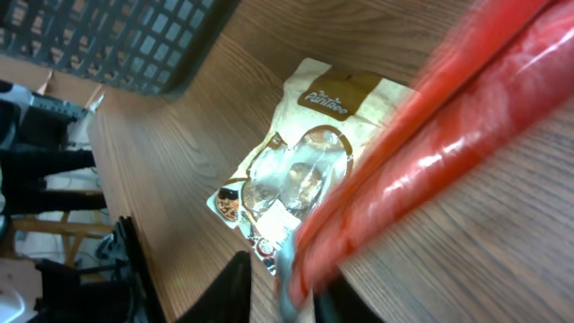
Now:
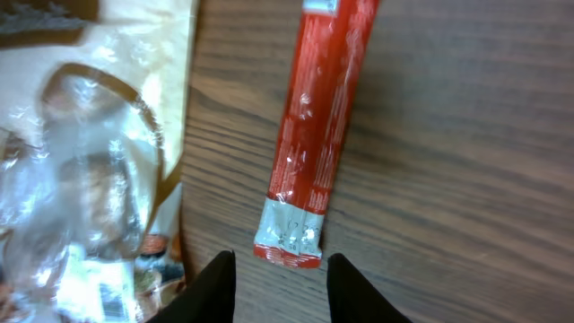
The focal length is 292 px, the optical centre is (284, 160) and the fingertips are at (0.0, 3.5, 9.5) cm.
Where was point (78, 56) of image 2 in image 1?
[337, 125]
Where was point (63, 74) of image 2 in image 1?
[327, 128]
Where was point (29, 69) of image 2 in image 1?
[312, 119]
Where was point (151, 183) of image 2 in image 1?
[330, 192]
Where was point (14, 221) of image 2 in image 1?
[254, 175]
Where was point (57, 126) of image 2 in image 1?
[306, 146]
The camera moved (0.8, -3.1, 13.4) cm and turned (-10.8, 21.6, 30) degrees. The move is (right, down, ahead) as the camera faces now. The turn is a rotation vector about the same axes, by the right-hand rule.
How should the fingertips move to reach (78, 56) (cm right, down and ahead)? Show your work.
Match in image 1: (337, 125)
Lens distortion: small
With the camera's turn undone = (337, 125) rotated by (10.8, -21.6, -30) degrees = (189, 74)
Shift in x = 189 - 78 = 111 px
Pixels from centre = 189 - 284 = -95 px
Depth = (focal length * move right - pixels from centre * move ahead) / shift = (292 * 0.8 - (-95) * 13.4) / 111 = (233.6 - (-1273)) / 111 = 1506.6 / 111 = 13.6 cm
Right of the camera ~ -9.8 cm
Down from the camera ~ -4.9 cm
From the fingertips = (right, down, depth) - fingertips = (-9.8, -4.9, 13.6) - (0.0, 3.5, 9.5) = (-9.8, -8.4, 4.1) cm
Between the fingers? no
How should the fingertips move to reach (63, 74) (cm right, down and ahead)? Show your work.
Match in image 1: (327, 128)
Lens distortion: small
With the camera's turn undone = (327, 128) rotated by (10.8, -21.6, -30) degrees = (181, 82)
Shift in x = 181 - 63 = 118 px
Pixels from centre = 181 - 284 = -103 px
Depth = (focal length * move right - pixels from centre * move ahead) / shift = (292 * 0.8 - (-103) * 13.4) / 118 = (233.6 - (-1380.2)) / 118 = 1613.8 / 118 = 13.7 cm
Right of the camera ~ -10.6 cm
Down from the camera ~ -4.1 cm
From the fingertips = (right, down, depth) - fingertips = (-10.6, -4.1, 13.7) - (0.0, 3.5, 9.5) = (-10.6, -7.6, 4.2) cm
Between the fingers? no
